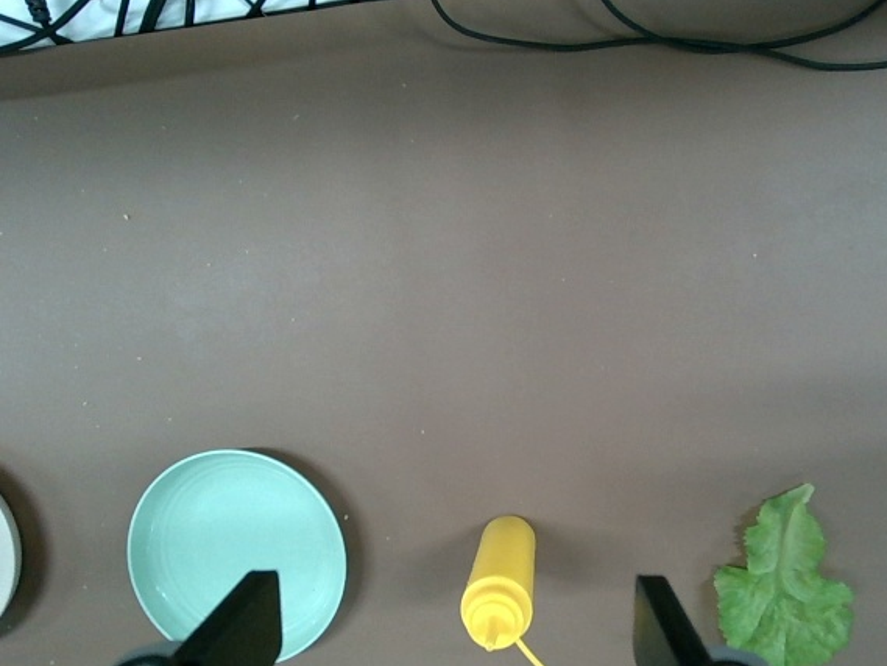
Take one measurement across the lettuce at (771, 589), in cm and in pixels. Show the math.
Physical size ≈ 8.9 cm
Endpoints: (717, 609), (820, 572)
Apparent size = √((820 − 717)² + (609 − 572)²) = 109 px
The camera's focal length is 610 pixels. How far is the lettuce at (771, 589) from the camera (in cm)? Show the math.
Depth = focal length × physical size / apparent size = 610 × 8.9 / 109 = 49.8 cm
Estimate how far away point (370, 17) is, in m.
0.50
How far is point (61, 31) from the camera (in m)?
0.52
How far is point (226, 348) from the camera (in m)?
0.54
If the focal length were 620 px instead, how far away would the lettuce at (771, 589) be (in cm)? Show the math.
Depth = focal length × physical size / apparent size = 620 × 8.9 / 109 = 50.6 cm
